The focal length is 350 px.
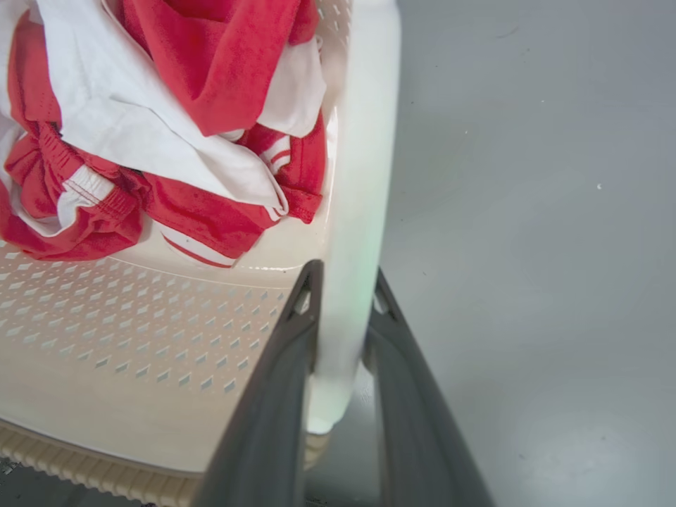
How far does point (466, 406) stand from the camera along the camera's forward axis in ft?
1.00

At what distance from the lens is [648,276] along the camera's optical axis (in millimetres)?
241

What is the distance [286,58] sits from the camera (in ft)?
0.69

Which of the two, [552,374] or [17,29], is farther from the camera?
[552,374]

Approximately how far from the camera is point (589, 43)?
0.679 ft

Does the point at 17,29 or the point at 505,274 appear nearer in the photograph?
the point at 17,29

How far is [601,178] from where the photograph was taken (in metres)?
0.23

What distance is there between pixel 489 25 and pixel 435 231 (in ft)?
0.45

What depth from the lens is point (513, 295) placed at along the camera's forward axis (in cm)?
26.6

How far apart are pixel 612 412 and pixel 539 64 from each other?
275 millimetres

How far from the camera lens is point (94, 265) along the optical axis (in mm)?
263

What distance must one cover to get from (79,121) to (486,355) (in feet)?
1.09

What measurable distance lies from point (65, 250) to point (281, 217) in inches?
6.03

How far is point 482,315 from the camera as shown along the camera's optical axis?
27.7 centimetres

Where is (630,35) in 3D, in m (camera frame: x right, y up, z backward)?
(0.176, 0.132, -0.201)

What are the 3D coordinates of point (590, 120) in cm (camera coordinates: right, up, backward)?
(16.2, 8.6, -22.0)

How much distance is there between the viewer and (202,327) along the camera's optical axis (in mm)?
229

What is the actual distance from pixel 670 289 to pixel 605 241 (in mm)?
59

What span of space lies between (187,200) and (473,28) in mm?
224

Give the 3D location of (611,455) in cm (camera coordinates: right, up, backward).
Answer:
(23.5, -17.4, -29.2)
